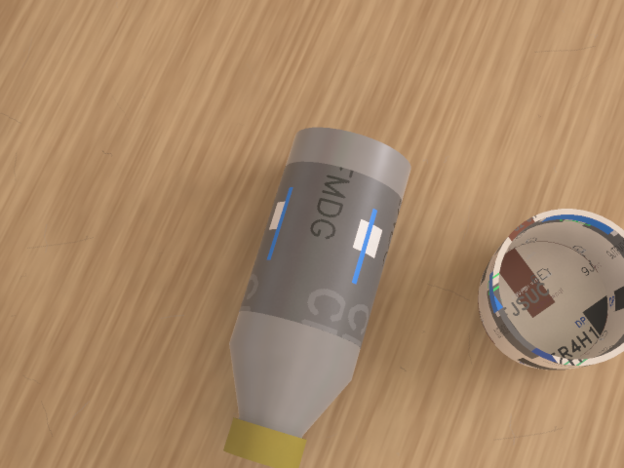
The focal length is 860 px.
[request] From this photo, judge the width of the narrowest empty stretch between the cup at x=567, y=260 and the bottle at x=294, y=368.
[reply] 4.1 cm
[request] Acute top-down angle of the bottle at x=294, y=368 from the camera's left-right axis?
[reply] 74 deg
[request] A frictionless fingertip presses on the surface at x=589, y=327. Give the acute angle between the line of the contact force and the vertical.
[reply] 0 deg
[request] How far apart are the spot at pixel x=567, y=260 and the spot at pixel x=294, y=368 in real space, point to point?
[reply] 13.5 cm
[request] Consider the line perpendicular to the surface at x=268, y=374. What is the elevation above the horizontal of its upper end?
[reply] 61 deg
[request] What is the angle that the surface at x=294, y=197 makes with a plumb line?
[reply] 52 deg
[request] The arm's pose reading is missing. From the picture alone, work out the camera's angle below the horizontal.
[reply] 77 deg
